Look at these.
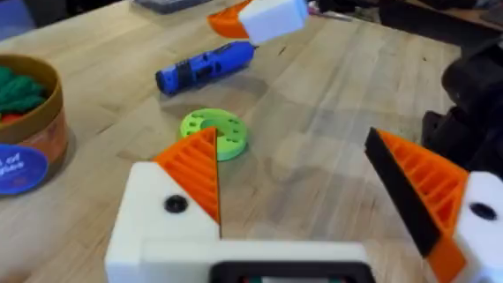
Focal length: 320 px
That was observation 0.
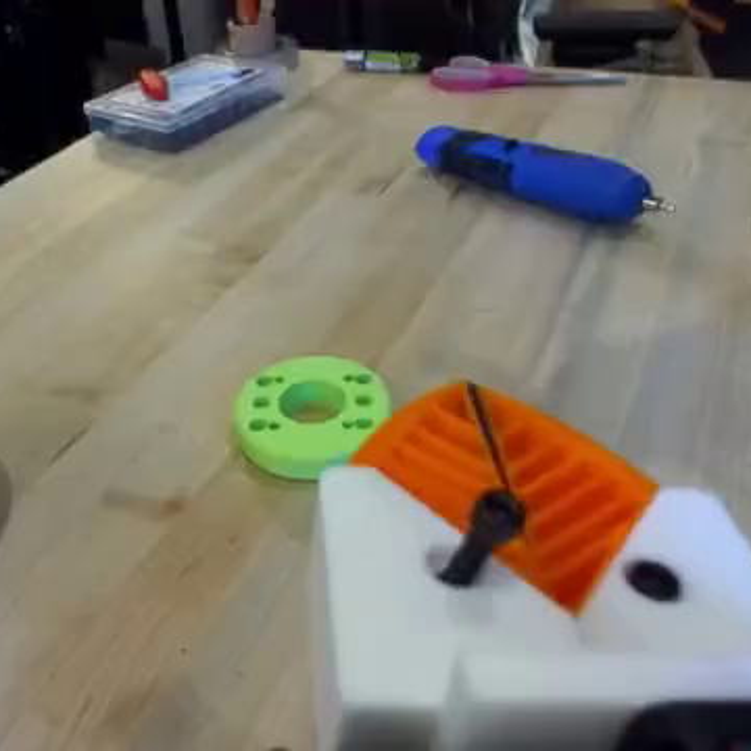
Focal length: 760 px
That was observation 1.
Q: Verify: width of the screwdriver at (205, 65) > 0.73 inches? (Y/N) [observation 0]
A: Y.
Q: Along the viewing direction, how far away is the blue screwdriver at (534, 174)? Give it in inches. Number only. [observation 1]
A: 23.7
